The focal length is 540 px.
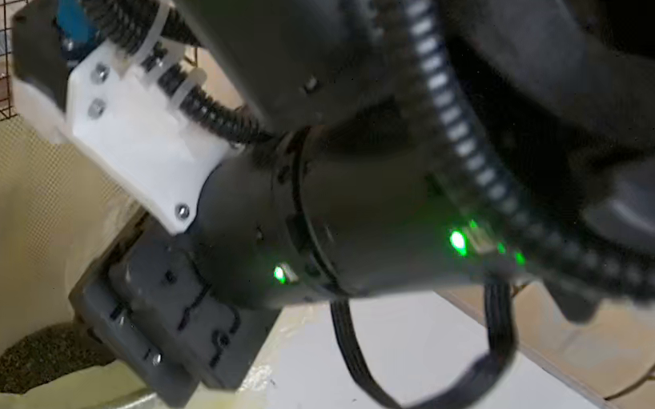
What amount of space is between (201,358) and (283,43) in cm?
12.0

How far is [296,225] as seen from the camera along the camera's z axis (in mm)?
171

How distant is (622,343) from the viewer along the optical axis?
2.307 feet

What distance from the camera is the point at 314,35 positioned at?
130 millimetres

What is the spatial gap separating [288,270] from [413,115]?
82 mm

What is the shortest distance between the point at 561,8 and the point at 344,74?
4.2 centimetres

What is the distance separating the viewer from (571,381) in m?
0.75

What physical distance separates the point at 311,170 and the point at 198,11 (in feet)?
0.18

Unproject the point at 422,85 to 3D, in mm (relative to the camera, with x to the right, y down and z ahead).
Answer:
(15, -20, 109)

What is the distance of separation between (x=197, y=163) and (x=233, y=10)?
0.08m

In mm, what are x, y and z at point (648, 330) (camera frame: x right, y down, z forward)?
(309, 125, 683)

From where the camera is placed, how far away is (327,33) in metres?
0.13

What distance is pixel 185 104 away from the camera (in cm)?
18.9

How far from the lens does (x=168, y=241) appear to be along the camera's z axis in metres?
0.20

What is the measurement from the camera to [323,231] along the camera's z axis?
164 mm

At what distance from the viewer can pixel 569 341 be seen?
734 millimetres

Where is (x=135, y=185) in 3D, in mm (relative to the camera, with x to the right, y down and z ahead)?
(-70, -7, 188)
